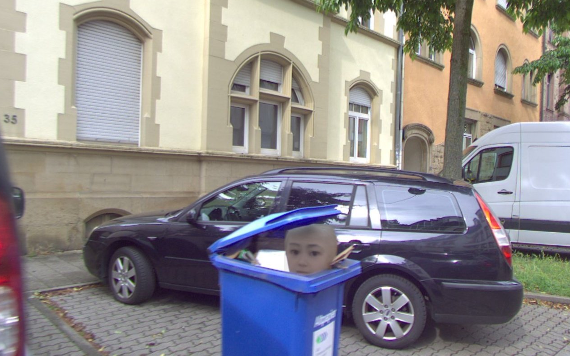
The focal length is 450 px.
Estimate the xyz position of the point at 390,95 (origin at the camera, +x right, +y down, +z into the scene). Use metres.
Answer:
(3.21, -2.40, 13.64)

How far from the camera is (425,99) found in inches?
595

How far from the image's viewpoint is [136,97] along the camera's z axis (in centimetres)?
822

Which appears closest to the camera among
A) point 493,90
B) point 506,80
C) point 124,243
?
point 124,243

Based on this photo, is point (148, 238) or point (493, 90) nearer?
point (148, 238)

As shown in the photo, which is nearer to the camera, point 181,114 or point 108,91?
point 108,91

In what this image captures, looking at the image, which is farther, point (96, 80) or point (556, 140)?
point (556, 140)

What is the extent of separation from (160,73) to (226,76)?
1.38m

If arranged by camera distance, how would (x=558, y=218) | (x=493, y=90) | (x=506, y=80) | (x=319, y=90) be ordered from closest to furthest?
(x=558, y=218)
(x=319, y=90)
(x=493, y=90)
(x=506, y=80)

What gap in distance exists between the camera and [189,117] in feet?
28.8

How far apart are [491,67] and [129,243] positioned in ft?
59.6

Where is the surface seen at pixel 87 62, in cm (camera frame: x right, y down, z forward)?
(-338, -191, 760)

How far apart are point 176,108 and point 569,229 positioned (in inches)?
298

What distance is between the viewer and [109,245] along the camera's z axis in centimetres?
495

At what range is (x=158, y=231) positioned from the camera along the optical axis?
15.5 feet

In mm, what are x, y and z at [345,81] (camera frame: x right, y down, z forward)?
(1628, -2503, 12135)

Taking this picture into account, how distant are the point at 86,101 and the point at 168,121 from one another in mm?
1467

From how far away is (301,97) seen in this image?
1106 centimetres

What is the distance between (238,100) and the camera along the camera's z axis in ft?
31.2

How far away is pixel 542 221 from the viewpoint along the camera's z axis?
27.5ft

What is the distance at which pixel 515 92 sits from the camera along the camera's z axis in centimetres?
2107

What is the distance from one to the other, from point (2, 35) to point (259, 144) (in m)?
10.5

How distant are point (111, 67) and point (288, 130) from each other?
5525mm
